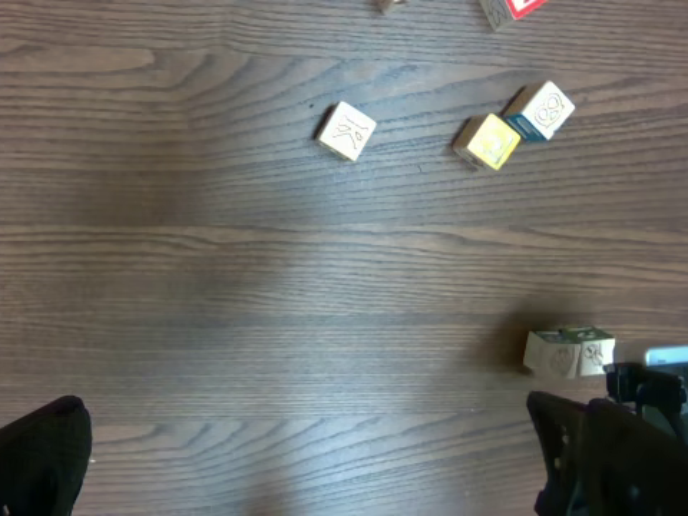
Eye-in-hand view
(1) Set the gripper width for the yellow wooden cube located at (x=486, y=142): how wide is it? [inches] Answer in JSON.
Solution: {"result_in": 1.4}
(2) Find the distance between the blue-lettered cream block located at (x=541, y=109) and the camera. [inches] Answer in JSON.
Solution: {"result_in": 12.8}
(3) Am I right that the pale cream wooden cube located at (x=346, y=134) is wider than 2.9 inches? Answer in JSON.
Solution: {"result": false}
